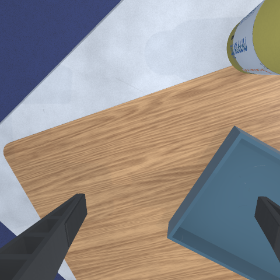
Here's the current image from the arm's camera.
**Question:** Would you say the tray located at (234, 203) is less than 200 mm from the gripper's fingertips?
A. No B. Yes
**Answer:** B

